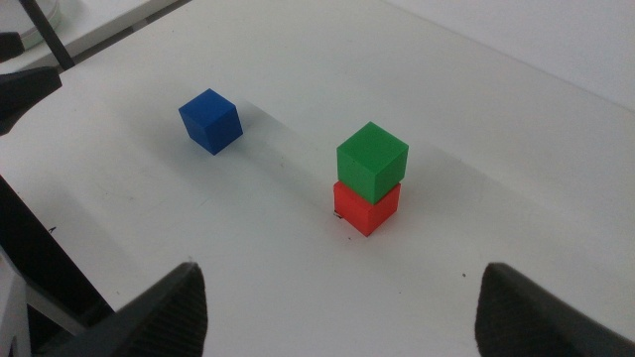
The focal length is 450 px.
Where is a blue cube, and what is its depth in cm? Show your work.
Position in the image: (210, 122)
Opposite edges: (195, 97), (229, 144)
Apparent size = sqrt((229 - 195)^2 + (144 - 97)^2) = 58 px
Real size ≈ 7.0 cm
Depth = focal length * real size / apparent size = 450 * 7.0 / 58 = 54.3 cm
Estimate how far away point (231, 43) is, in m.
0.708
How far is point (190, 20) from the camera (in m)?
0.750
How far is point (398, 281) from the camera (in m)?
0.450
